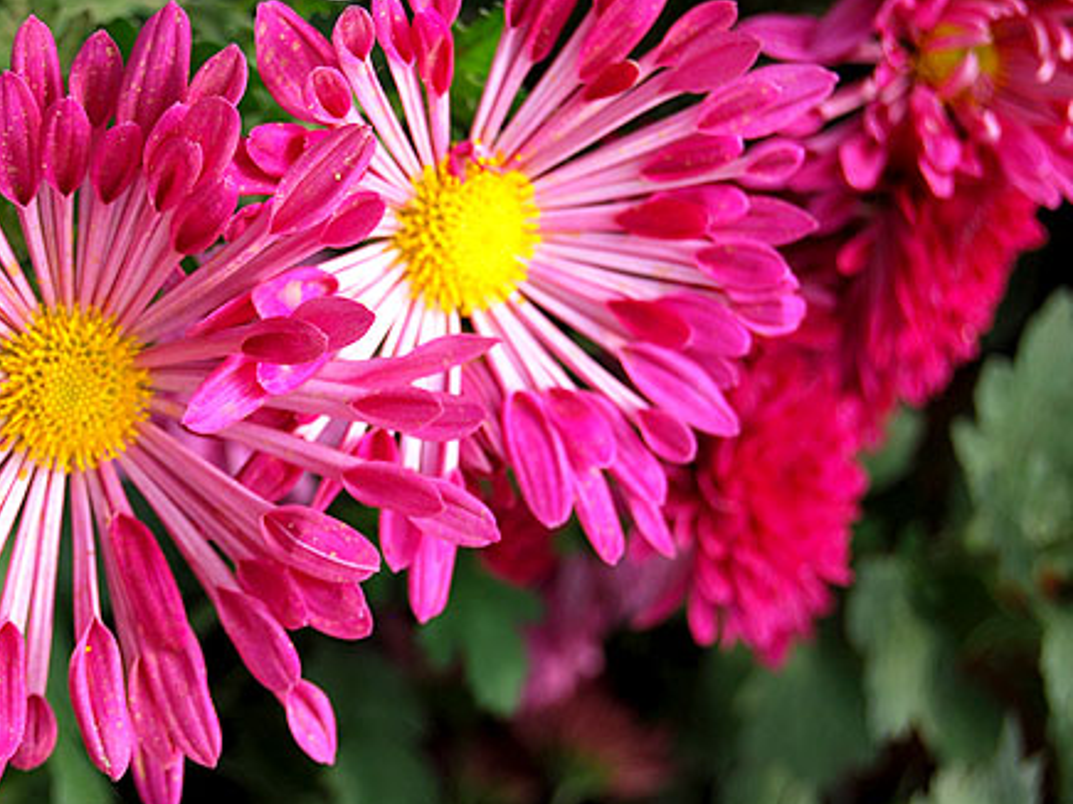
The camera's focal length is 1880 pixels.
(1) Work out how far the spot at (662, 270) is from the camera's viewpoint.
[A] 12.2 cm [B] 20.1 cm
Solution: [B]
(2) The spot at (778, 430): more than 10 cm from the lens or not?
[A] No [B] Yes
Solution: [B]
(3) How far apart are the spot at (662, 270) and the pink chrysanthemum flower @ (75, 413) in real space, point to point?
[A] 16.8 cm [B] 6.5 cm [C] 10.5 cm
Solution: [B]
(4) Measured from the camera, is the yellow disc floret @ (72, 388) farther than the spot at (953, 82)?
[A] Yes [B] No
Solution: [B]
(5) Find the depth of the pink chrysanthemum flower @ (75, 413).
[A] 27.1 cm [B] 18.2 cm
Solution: [B]
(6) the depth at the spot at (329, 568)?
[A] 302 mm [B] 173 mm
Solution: [B]
